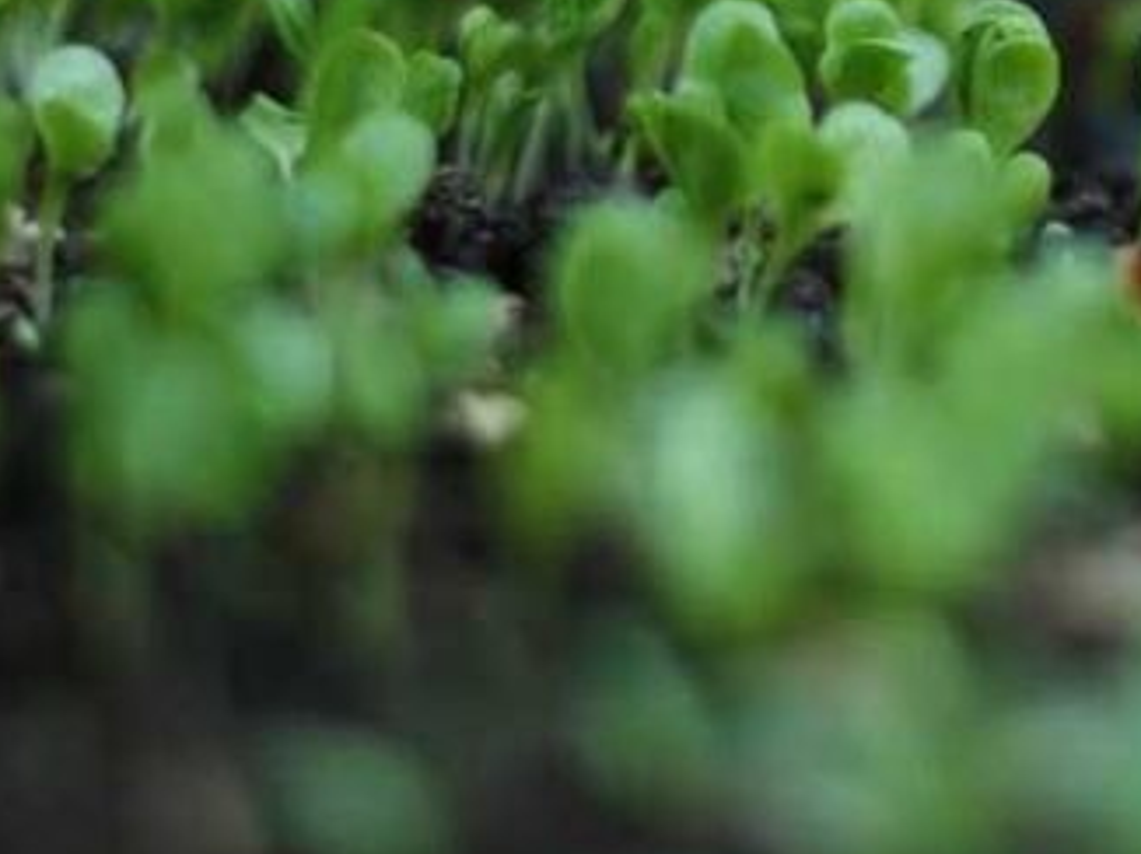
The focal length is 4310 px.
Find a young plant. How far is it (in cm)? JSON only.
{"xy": [68, 141], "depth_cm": 35.6}
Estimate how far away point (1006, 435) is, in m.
0.305
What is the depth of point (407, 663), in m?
0.308
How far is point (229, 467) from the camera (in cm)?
30.6
